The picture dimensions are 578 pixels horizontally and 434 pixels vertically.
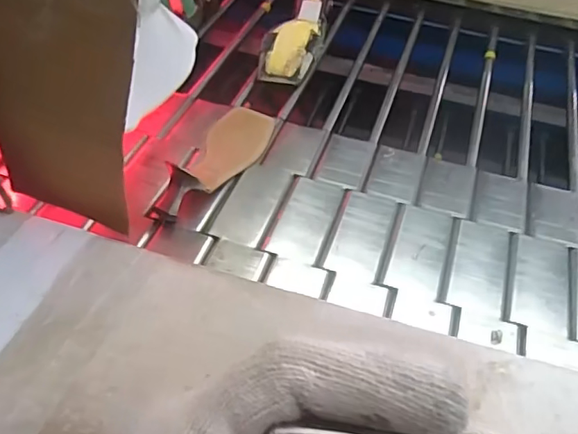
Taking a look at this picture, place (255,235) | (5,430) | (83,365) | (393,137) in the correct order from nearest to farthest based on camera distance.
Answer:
(5,430)
(83,365)
(255,235)
(393,137)

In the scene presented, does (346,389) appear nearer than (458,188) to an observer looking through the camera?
Yes

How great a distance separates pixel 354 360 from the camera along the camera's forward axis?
15.2cm

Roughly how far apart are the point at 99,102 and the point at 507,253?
43.2cm

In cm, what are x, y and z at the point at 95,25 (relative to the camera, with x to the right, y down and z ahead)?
(-14.0, -13.8, 40.3)

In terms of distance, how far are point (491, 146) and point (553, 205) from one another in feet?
1.104

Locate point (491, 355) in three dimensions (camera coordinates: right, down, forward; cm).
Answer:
(16.4, 11.2, 43.2)

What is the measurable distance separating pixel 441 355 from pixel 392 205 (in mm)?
238

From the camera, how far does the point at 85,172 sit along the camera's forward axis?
0.465m

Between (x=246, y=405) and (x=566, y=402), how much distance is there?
35.2 cm

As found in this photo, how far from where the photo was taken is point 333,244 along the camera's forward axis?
580mm

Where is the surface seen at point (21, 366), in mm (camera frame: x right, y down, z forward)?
(-201, 112, 406)

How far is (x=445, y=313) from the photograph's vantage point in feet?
1.719

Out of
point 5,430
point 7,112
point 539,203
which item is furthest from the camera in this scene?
point 539,203

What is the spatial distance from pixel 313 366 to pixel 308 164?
1.719ft

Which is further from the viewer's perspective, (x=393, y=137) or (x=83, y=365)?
(x=393, y=137)

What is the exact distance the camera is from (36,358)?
0.411m

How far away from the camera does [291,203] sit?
615 mm

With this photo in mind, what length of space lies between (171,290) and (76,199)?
0.121m

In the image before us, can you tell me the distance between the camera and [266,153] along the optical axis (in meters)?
0.674

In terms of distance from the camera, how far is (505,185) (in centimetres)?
66.1

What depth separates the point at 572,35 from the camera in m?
0.958

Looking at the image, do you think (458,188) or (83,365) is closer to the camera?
(83,365)
